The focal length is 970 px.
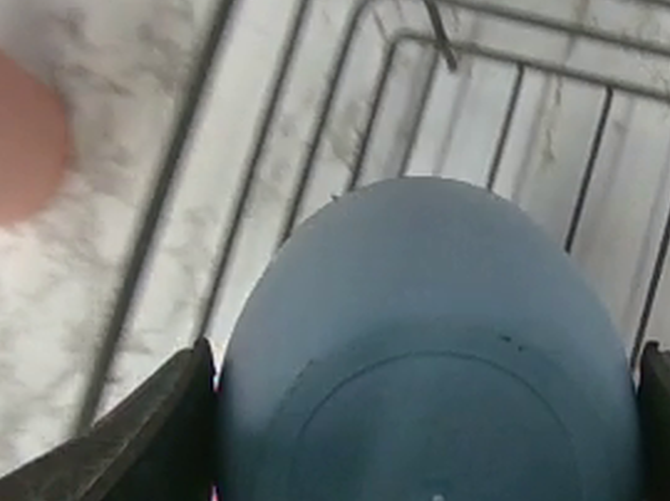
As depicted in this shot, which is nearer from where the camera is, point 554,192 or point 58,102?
point 554,192

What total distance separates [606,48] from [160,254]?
0.590 ft

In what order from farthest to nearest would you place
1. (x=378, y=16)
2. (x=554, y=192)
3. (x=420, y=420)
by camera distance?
(x=378, y=16)
(x=554, y=192)
(x=420, y=420)

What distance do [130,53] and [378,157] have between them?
107 millimetres

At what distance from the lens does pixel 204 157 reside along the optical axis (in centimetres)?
37.0

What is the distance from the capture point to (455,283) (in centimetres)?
12.0

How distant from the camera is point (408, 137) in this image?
35.2cm

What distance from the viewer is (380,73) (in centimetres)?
35.6

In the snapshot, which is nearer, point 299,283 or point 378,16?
point 299,283

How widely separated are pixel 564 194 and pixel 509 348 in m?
0.23

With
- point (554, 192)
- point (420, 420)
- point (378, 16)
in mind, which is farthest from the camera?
point (378, 16)

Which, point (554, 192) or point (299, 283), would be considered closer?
point (299, 283)

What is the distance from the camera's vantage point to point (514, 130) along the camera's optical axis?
34.3 centimetres

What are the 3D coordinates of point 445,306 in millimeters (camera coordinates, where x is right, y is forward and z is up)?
(14, 118, -7)

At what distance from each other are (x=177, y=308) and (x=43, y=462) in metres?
0.26

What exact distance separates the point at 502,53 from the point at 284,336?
9.59 inches

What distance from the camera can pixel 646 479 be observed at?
13.2 centimetres

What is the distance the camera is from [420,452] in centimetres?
12.0

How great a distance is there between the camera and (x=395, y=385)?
119mm

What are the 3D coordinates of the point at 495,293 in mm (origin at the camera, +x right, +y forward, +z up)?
(20, 120, -5)

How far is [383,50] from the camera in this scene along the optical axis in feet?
1.18

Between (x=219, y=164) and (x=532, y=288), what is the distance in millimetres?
258

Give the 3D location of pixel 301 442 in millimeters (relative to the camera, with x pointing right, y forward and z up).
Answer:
(-4, 121, -24)
